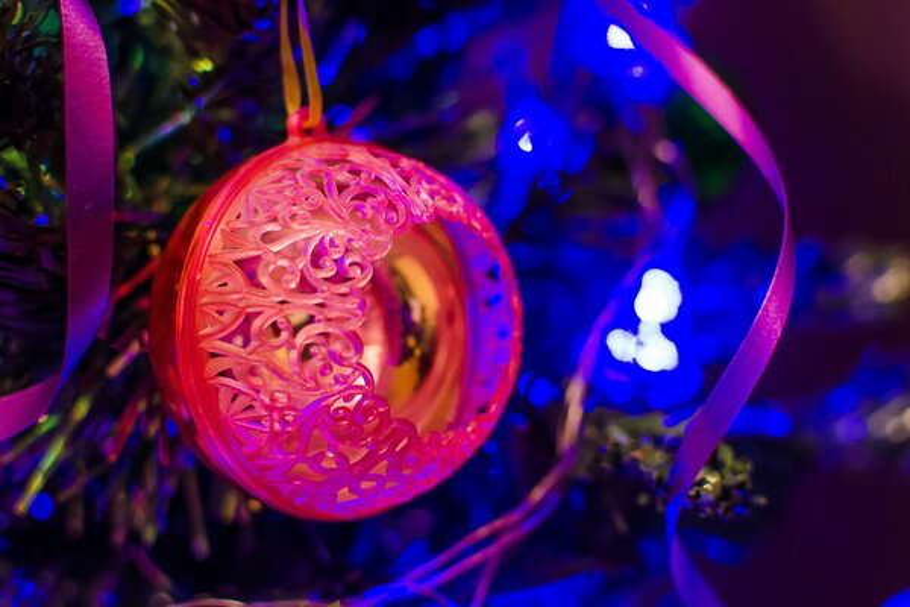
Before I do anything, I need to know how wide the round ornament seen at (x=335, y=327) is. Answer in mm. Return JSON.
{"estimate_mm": 79}

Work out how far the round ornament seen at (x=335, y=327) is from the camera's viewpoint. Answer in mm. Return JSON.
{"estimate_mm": 273}

